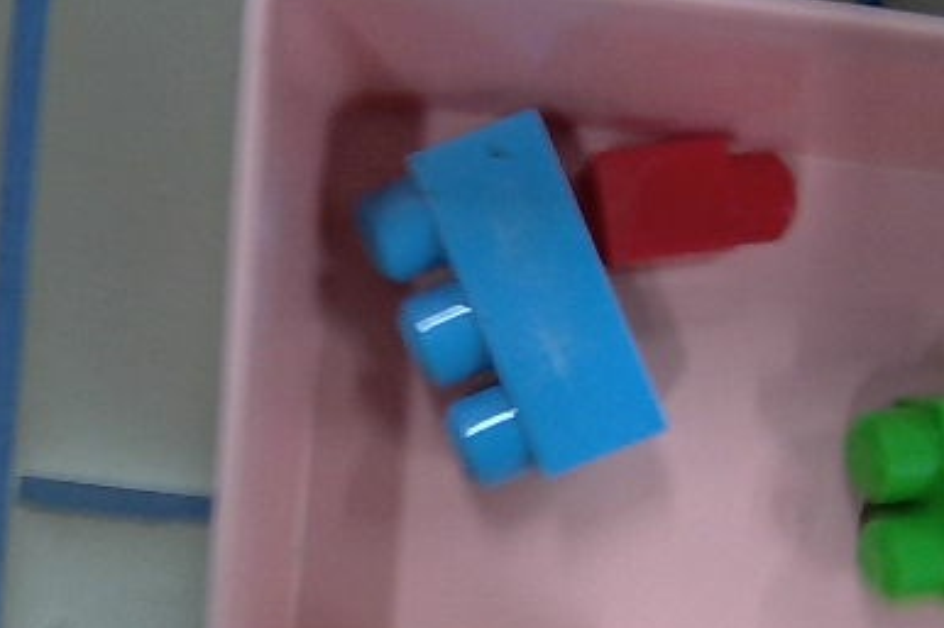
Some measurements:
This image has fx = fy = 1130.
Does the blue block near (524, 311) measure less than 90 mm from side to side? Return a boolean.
True

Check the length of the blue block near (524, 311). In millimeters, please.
Judging from the image, the blue block near (524, 311) is about 99 mm long.

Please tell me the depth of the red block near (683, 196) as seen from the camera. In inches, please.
The camera is separated from the red block near (683, 196) by 13.3 in.

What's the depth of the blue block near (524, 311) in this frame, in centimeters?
The estimated depth of the blue block near (524, 311) from the camera is 32.1 cm.

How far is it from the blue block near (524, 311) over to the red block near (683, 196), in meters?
The blue block near (524, 311) and the red block near (683, 196) are 0.062 m apart.

